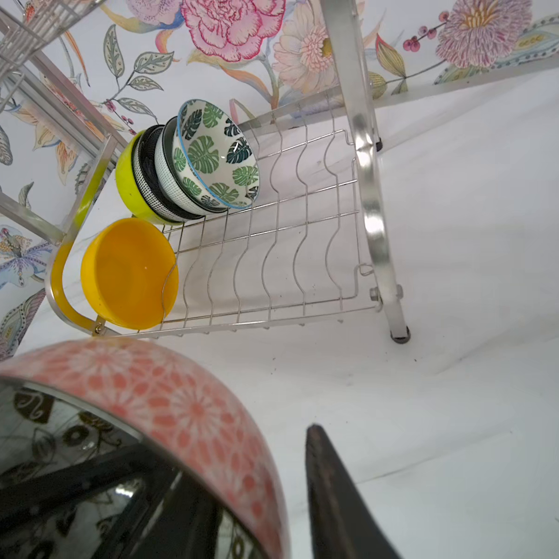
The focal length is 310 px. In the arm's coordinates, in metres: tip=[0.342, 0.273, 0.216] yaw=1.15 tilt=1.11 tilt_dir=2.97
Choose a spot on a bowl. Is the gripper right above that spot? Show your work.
Bowl: pixel (130, 270)
Going straight down, the gripper lands at: (256, 443)
Gap right in the image ≈ -0.208 m
Gap up in the image ≈ 0.178 m
Image right, in the arm's axes = (cos(yaw), sin(yaw)) = (cos(1.15), sin(1.15)) = (0.408, 0.913)
Image up, in the arm's axes = (-sin(yaw), cos(yaw)) = (-0.913, 0.408)
Move = gap right * image right + gap up * image up = -0.208 * (0.408, 0.913) + 0.178 * (-0.913, 0.408) = (-0.247, -0.117) m
Goal = tip + move = (0.342, 0.273) + (-0.247, -0.117) = (0.095, 0.156) m
Length of the move = sqrt((-0.247)^2 + (-0.117)^2) = 0.273 m
Lined up (within 0.02 m)? 0.273 >= 0.02, so no
